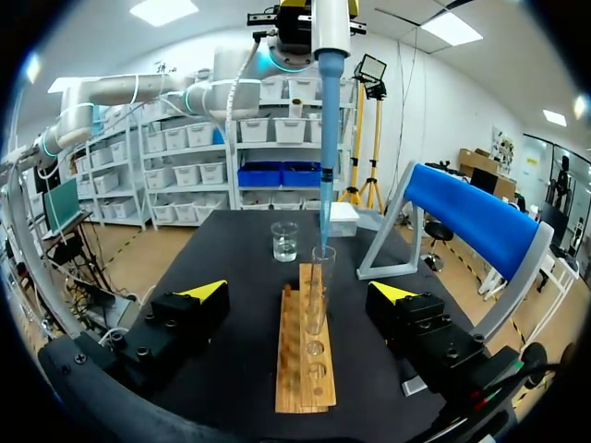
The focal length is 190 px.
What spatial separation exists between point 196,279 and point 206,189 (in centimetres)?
173.4

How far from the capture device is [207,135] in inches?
64.15

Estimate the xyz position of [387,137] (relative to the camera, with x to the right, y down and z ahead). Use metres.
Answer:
(1.131, -1.011, 2.191)

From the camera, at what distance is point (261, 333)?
0.286m

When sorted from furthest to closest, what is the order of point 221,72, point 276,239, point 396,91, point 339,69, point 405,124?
point 405,124 > point 396,91 > point 276,239 > point 221,72 > point 339,69

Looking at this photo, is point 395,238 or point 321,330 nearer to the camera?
point 321,330

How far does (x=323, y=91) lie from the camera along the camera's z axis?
0.100 metres

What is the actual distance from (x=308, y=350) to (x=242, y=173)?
69.67 inches

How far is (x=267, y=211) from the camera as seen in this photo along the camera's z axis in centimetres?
76.1

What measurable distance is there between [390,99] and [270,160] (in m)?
1.763

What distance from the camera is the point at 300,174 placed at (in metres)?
1.799

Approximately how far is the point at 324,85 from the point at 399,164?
2703 mm

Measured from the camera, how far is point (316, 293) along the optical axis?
0.180 meters

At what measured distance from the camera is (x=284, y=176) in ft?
5.912

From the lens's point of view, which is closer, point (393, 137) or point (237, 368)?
point (237, 368)

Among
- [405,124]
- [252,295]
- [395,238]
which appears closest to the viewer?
[252,295]

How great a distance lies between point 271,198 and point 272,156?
0.556 meters

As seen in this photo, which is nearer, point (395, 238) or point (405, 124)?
point (395, 238)

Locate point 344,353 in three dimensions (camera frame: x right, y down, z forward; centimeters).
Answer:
(7.2, 22.0, 24.9)

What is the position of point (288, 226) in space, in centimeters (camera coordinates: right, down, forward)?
(-2.8, 2.5, 48.7)

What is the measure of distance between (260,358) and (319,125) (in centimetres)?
177.9

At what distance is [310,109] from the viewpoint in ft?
5.945

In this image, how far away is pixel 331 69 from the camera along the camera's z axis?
0.301 ft
